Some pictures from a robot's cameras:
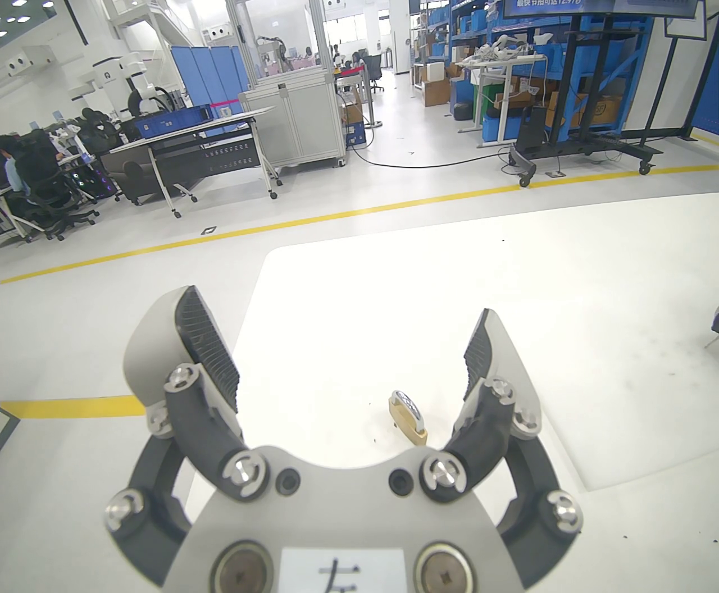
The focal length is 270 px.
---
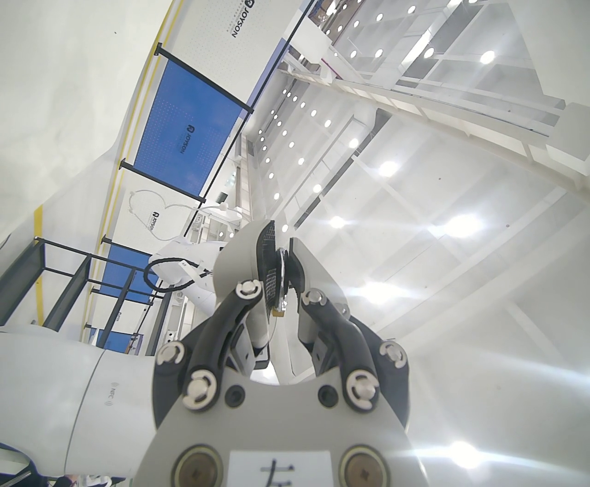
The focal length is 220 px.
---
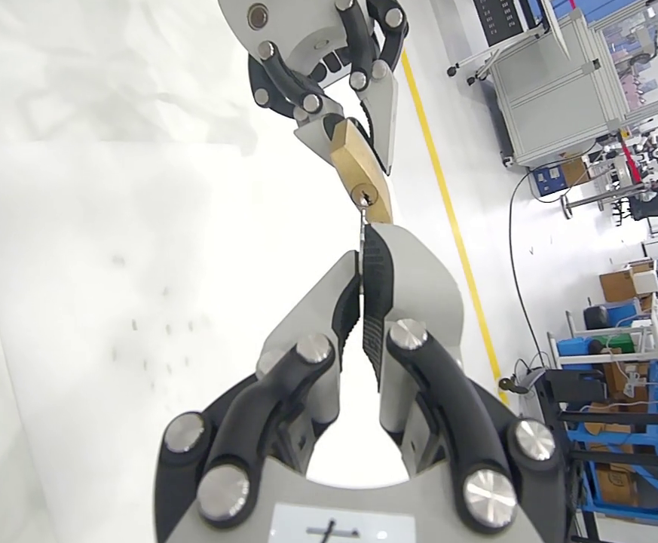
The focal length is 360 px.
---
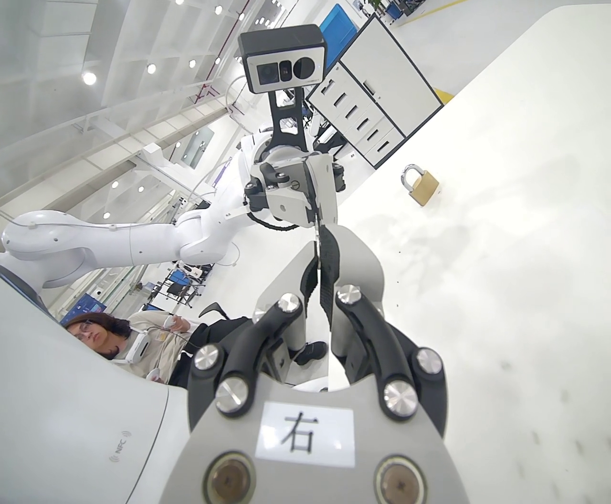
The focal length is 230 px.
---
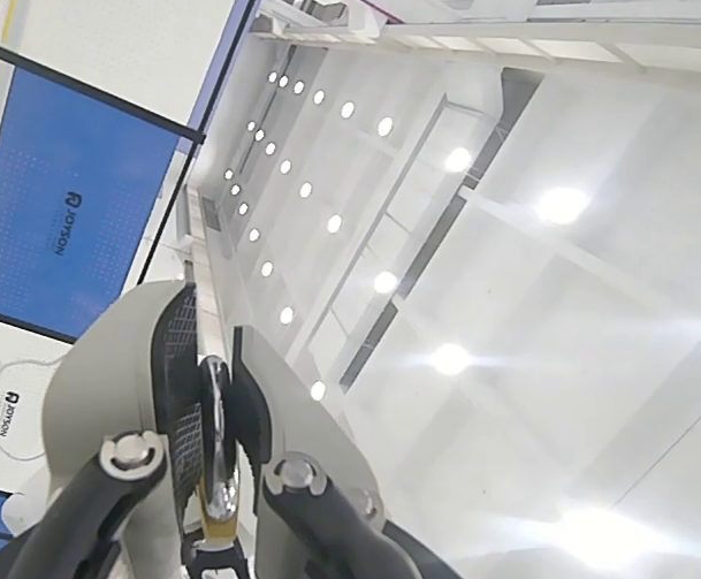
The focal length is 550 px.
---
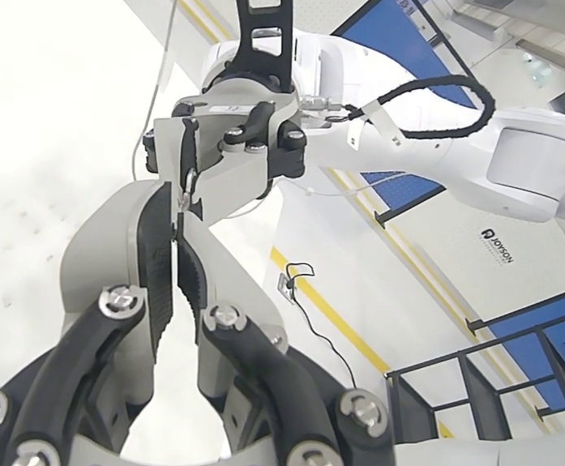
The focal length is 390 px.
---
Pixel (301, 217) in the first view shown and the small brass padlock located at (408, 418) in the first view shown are 7.2 ft apart.
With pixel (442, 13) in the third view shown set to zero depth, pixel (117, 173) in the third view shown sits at -7.8 ft.
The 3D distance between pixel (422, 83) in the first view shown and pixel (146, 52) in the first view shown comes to 19.2 ft.
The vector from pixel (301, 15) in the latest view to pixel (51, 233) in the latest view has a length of 10.1 ft.
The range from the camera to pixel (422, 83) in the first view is 16.4 ft.
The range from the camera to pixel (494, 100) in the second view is 18.0 ft.
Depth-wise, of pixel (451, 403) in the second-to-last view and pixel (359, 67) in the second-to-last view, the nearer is pixel (451, 403) in the second-to-last view.
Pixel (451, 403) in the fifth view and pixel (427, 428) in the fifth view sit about 1.9 ft from each other.
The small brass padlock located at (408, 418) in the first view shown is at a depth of 0.8 ft.
